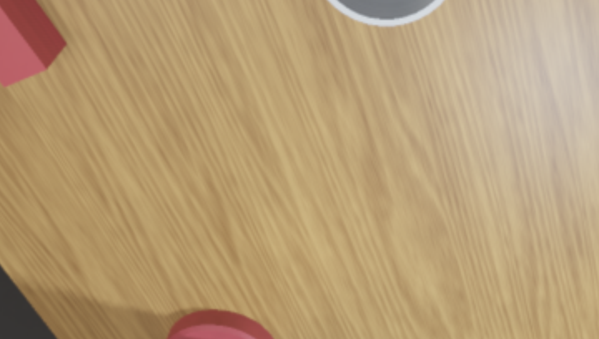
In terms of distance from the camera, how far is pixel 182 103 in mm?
534

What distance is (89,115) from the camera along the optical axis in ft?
1.800

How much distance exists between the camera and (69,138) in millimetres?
561

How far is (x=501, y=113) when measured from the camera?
1.663 feet

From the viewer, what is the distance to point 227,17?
0.497 meters

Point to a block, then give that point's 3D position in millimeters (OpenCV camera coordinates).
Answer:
(7,27), at (-160, -77, 481)
